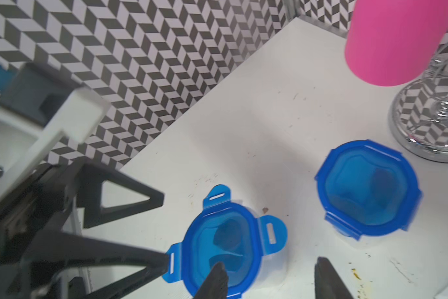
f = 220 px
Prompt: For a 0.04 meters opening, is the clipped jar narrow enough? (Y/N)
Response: N

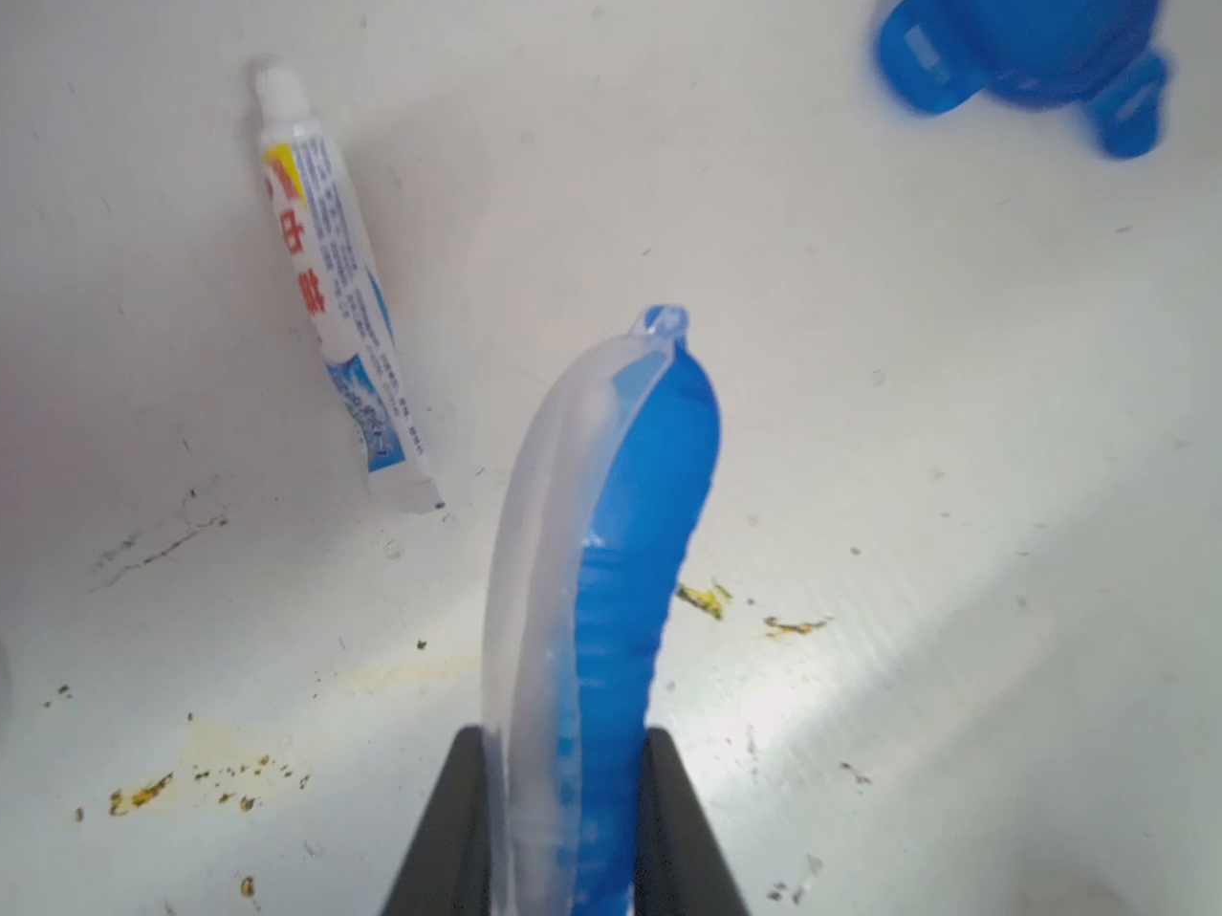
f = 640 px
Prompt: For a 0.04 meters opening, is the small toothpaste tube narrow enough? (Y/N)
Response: Y

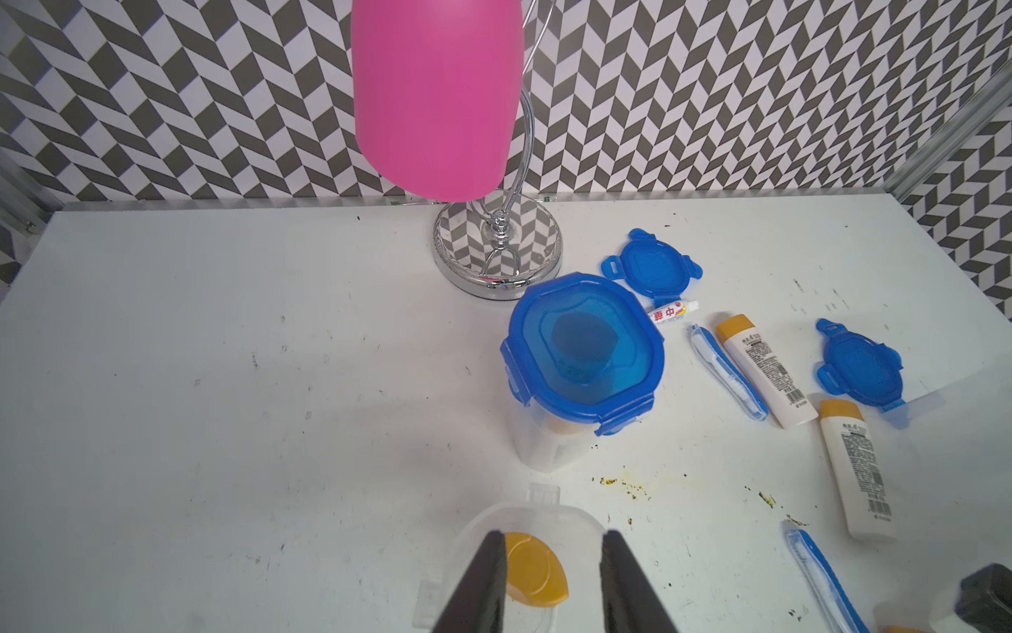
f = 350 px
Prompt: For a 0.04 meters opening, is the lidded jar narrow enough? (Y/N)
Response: N

